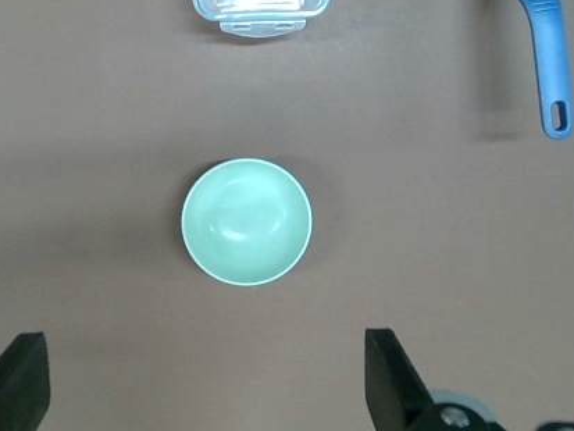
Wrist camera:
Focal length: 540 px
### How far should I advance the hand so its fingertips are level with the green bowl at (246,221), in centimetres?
42 centimetres.

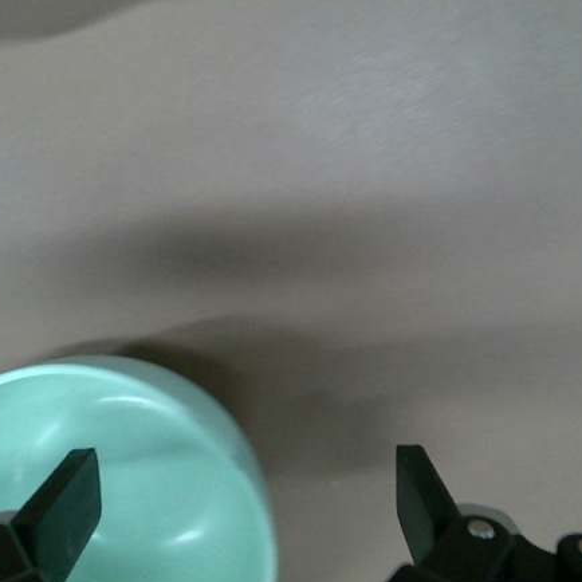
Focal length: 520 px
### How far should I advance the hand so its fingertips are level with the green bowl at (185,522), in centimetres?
5 centimetres.

